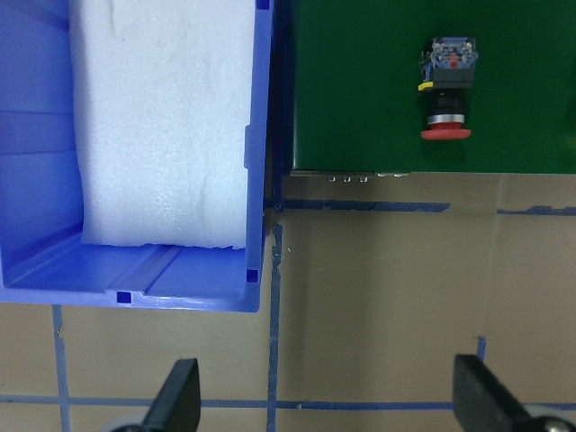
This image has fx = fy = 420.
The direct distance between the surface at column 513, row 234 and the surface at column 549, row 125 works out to 14 cm.
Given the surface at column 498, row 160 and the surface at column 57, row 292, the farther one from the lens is the surface at column 498, row 160.
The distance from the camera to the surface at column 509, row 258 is 46 cm.
